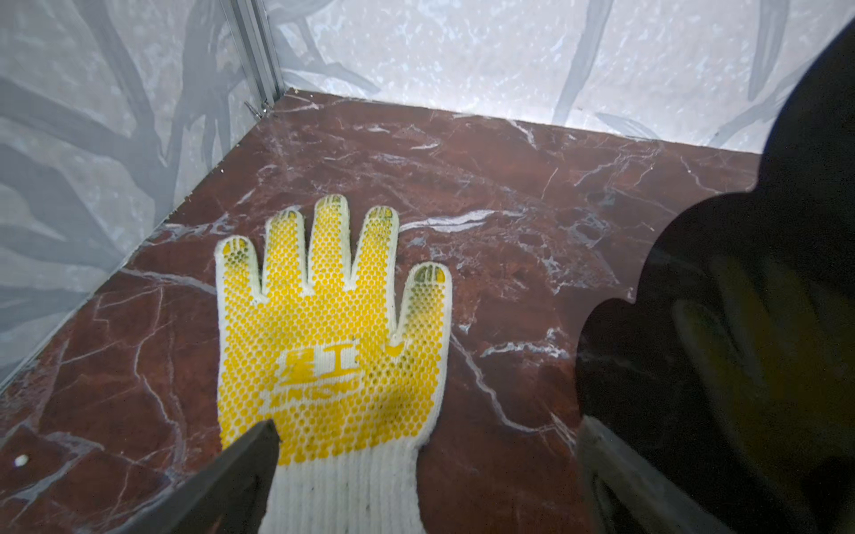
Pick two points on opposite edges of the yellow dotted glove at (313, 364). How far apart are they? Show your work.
Real size ≈ 12.3 cm
Edge pixels: (219, 366), (446, 362)
Apparent size = √((446 − 219)² + (366 − 362)²) = 227 px
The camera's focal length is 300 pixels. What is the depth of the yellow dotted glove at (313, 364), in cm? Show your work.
Depth = focal length × real size / apparent size = 300 × 12.3 / 227 = 16.3 cm
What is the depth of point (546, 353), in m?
0.19
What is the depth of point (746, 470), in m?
0.15
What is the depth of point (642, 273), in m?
0.23
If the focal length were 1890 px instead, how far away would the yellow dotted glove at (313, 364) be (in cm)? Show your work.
Depth = focal length × real size / apparent size = 1890 × 12.3 / 227 = 102.4 cm
